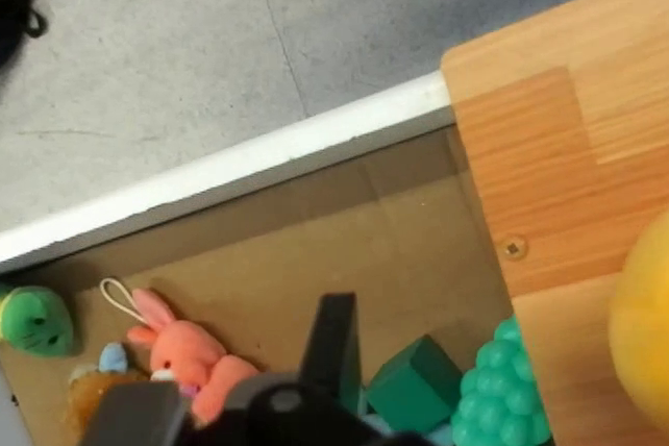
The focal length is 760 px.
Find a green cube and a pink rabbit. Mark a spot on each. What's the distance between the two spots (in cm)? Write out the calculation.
Green cube: at (414, 386), depth ~ 33.1 cm
Pink rabbit: at (192, 360), depth ~ 36.0 cm
Difference in the image plane ~ 10.6 cm
Depth difference = 36.0 - 33.1 = 2.9 cm
Distance = sqrt(difference in the image plane**2 + depth difference**2) = sqrt(10.6**2 + 2.9**2) = 11.0 cm
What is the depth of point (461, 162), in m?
0.320
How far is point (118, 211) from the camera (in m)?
0.296
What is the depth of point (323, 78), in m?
0.861
